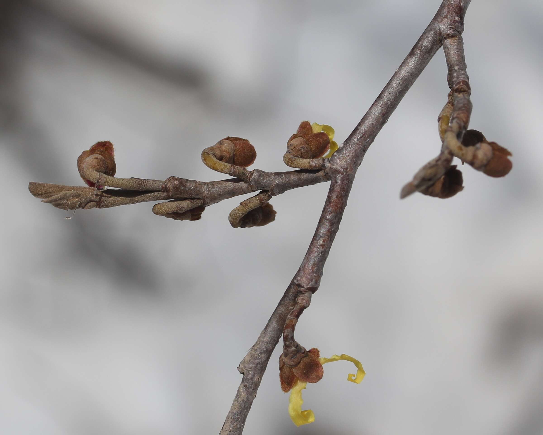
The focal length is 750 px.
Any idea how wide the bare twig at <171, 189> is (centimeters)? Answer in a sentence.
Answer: I'd say 0.3 cm.
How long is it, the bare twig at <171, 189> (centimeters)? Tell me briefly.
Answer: Roughly 4.2 cm.
